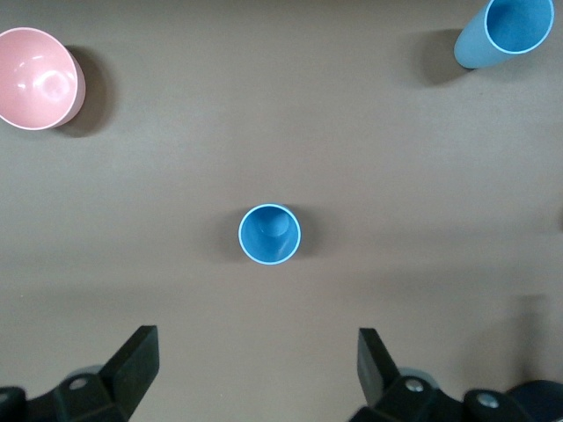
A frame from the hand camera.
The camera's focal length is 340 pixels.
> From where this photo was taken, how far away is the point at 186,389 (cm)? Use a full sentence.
The point at 186,389 appears at a camera distance of 58.6cm.
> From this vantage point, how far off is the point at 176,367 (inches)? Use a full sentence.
The depth of the point at 176,367 is 22.9in.
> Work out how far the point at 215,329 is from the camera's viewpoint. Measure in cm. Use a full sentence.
The camera is separated from the point at 215,329 by 56.8cm.
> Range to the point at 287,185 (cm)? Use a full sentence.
Along the camera's viewing axis, the point at 287,185 is 52.9cm out.
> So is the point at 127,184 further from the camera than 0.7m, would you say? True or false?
False.
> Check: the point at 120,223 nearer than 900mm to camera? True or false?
True.
